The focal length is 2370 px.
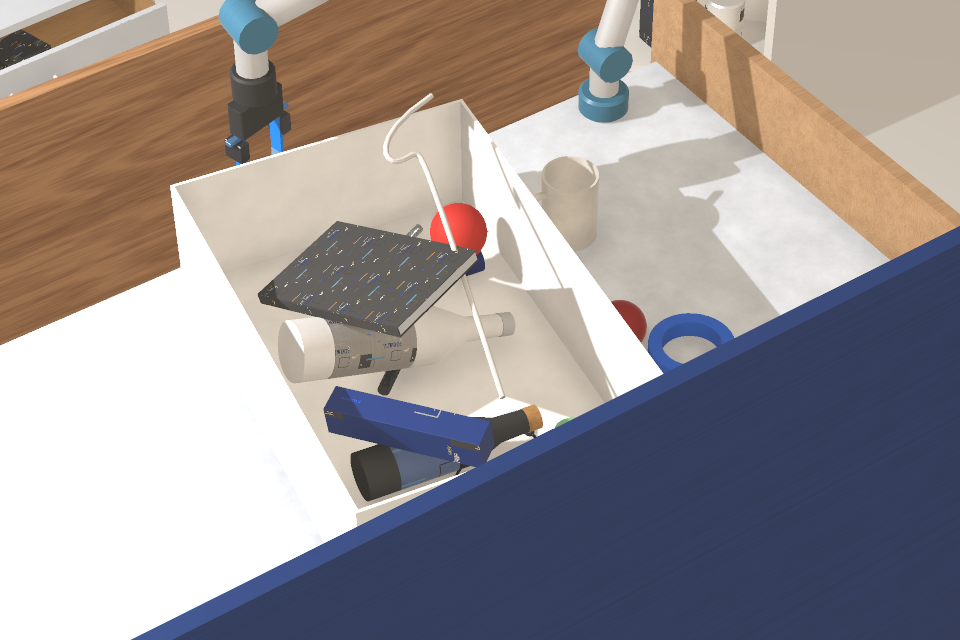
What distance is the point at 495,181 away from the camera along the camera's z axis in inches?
119.42

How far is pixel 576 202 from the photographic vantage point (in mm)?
3050

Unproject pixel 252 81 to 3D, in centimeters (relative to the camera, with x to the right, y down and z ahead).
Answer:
(-28.1, -29.5, 292.7)

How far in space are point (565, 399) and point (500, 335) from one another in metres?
0.12

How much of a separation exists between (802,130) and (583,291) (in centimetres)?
47.3

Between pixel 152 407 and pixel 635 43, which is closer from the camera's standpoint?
pixel 152 407

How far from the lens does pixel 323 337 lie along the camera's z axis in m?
2.81

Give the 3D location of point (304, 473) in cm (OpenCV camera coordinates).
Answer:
(-20.3, 17.7, 273.7)

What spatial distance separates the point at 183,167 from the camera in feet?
10.39

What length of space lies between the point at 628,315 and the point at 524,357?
0.14 m

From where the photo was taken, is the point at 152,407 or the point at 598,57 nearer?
the point at 152,407

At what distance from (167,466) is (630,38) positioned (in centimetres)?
194.3

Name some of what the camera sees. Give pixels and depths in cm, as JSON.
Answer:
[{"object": "book", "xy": [368, 278], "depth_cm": 284.7}, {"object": "mug", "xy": [571, 199], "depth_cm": 304.6}]

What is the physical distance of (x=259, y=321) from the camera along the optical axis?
301.5cm

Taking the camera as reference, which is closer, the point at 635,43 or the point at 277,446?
the point at 277,446

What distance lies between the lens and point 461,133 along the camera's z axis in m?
3.10

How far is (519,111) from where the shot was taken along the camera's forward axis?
348.7cm

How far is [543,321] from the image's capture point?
9.877 ft
